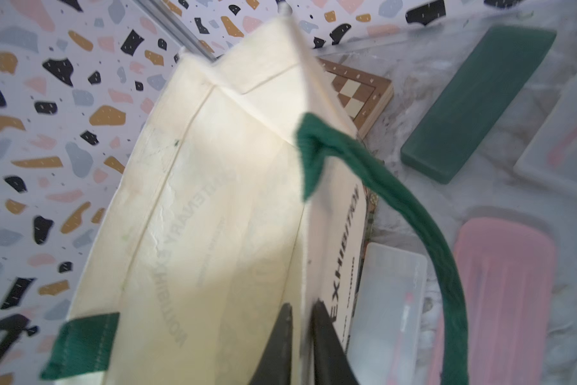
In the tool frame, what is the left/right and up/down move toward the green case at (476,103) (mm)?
Right: 211 mm, up: 60 mm.
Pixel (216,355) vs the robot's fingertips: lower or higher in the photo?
Lower.
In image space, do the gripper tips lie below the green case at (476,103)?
Yes.
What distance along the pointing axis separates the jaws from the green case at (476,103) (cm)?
22.0 cm.
